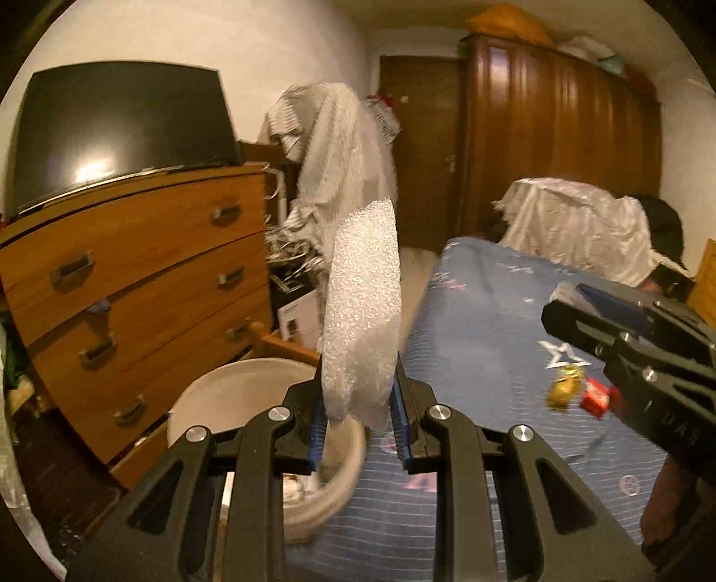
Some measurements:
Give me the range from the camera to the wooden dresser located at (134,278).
42.6 cm
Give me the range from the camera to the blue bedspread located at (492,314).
61.8 cm
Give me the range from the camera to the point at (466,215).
195.8 cm
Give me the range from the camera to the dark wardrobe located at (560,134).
139.3 cm
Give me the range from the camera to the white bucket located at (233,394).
36.4 cm
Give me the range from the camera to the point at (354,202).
128.8 cm
